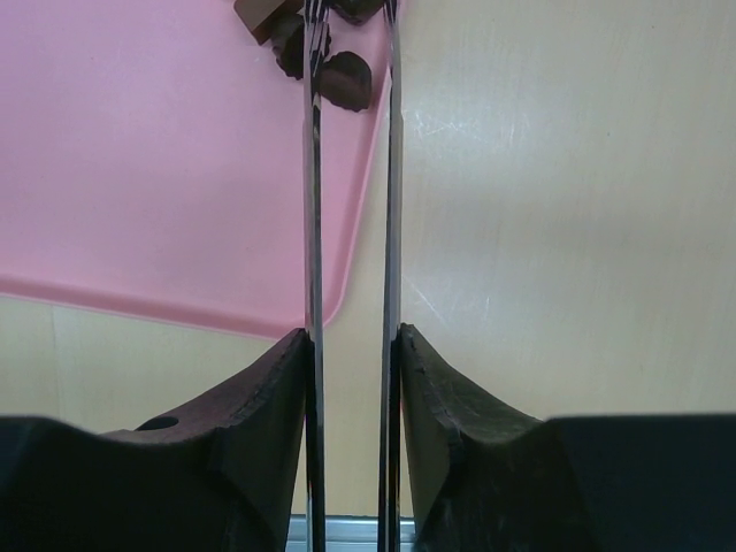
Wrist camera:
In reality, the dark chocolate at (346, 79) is 2.5 centimetres wide.
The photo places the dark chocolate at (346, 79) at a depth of 21.5 centimetres.
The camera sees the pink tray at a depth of 23.2 centimetres.
